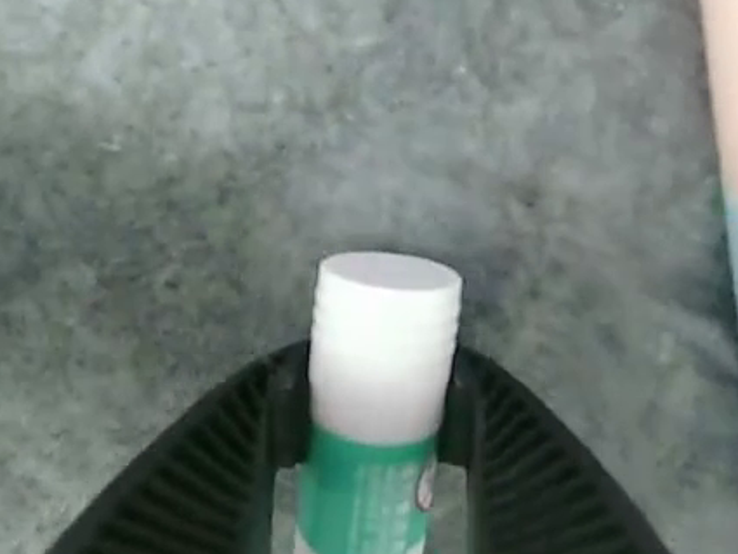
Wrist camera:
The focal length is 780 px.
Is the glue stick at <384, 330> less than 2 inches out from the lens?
no
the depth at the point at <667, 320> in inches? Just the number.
4.8
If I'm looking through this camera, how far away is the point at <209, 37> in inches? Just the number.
4.5
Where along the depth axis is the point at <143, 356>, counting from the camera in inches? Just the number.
5.2
